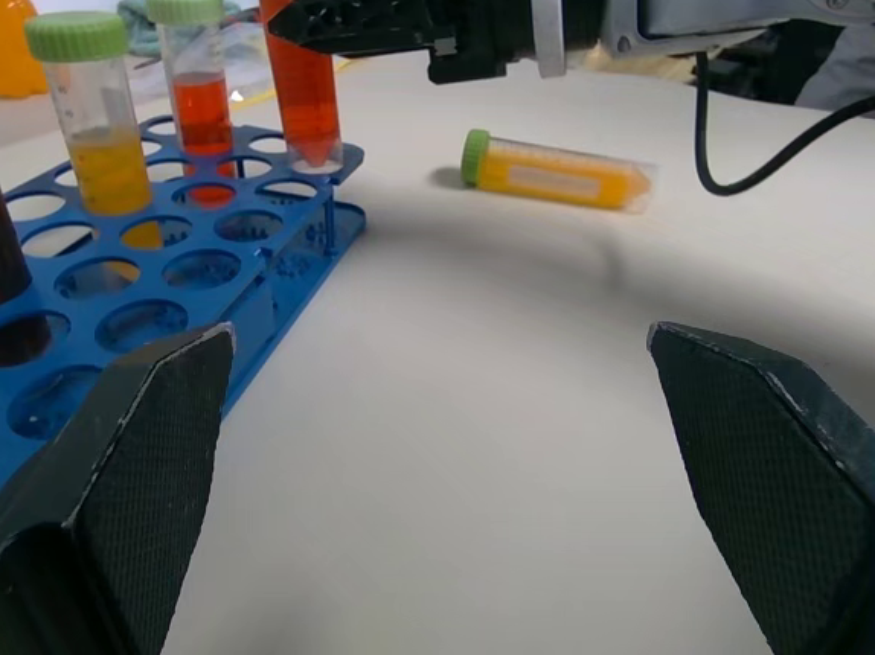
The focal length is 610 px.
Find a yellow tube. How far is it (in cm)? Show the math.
Pixel: (557, 171)
Endpoints: (463, 156), (648, 194)
Apparent size = √((648 - 463)² + (194 - 156)²) = 189 px
Real size ≈ 11.8 cm
Depth = focal length · real size / apparent size = 610 · 11.8 / 189 = 38.1 cm
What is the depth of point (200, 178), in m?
0.291
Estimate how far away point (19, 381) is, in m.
0.176
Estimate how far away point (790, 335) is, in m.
0.270
